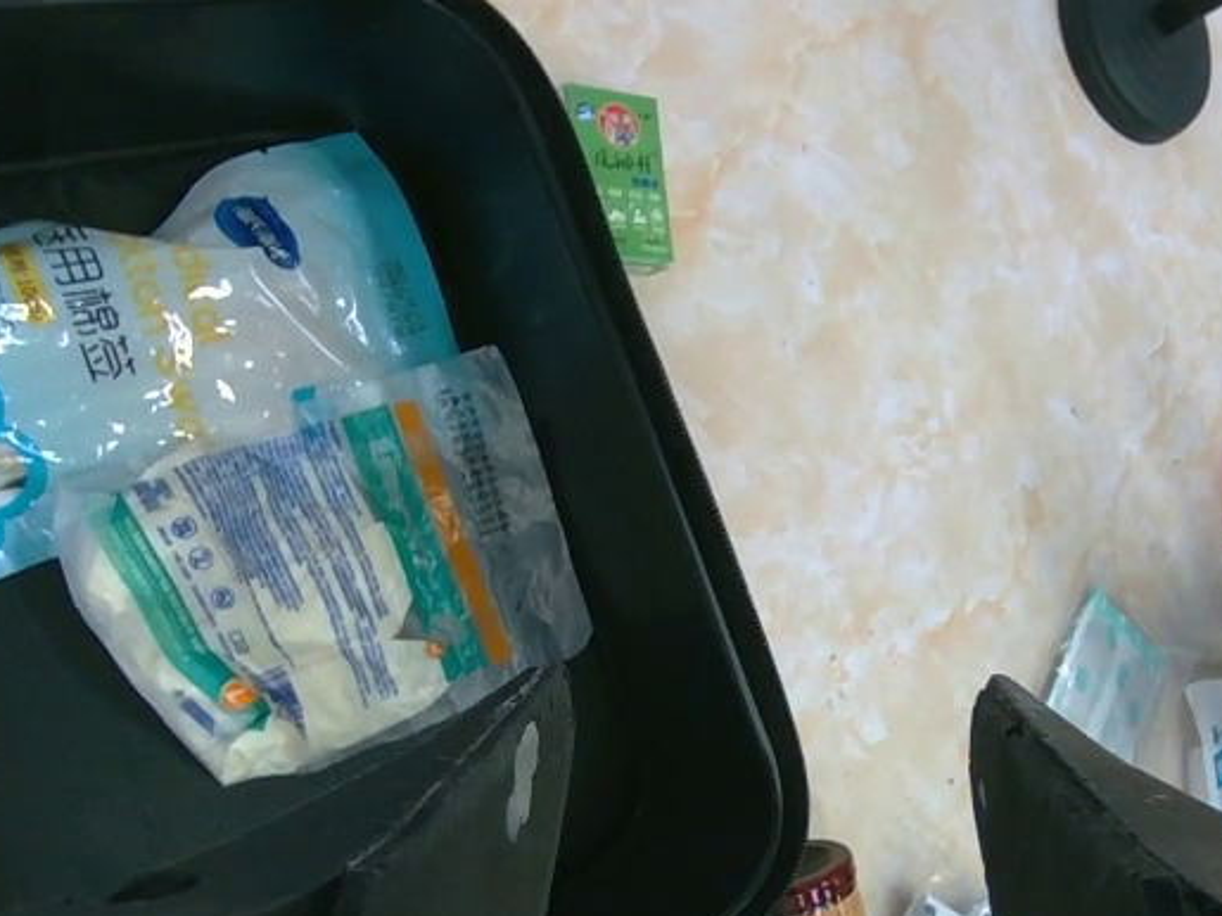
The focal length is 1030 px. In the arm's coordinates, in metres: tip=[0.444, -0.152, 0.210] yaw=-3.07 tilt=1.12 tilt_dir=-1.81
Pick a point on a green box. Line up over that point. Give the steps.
Green box: at (615, 117)
Going straight down, the gripper lands at: (426, 717)
Offset right in the picture: about 0.044 m
Offset up in the picture: about 0.197 m
Picture right, in the arm's axes = (cos(yaw), sin(yaw)) = (cos(-3.07), sin(-3.07)) = (-0.997, -0.072)
Picture up, in the arm's axes = (-sin(yaw), cos(yaw)) = (0.072, -0.997)
Move = offset right * picture right + offset up * picture up = 0.044 * (-0.997, -0.072) + 0.197 * (0.072, -0.997) = (-0.030, -0.200) m
New position = tip + move = (0.444, -0.152) + (-0.030, -0.200) = (0.414, -0.352) m
Distance to move = sqrt((-0.030)^2 + (-0.200)^2) = 0.202 m
Lined up to begin with (within 0.02 m)? 0.202 >= 0.02, so no
